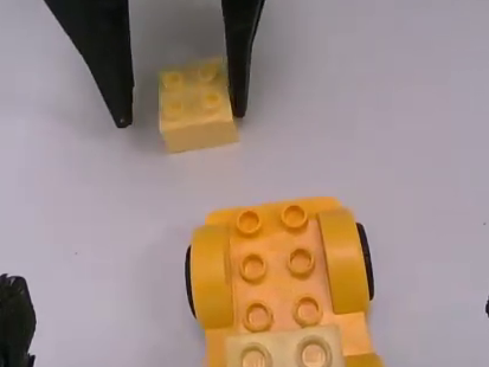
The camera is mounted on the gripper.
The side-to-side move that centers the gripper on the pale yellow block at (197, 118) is 2.4 centimetres to the left.
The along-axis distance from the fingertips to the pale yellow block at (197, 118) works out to 11.2 centimetres.
